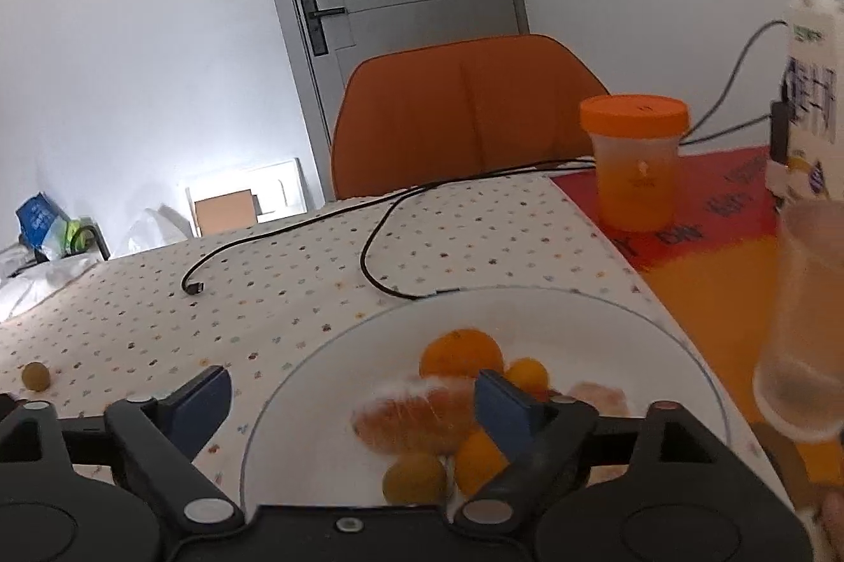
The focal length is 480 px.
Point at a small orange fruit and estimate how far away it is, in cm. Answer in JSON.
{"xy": [462, 352], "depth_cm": 22.8}
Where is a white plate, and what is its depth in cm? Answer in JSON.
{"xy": [302, 456], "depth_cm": 20.9}
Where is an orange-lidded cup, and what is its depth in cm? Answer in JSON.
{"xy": [635, 132], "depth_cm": 32.3}
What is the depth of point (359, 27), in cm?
156.0
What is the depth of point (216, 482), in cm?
23.1
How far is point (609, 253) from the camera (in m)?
0.332
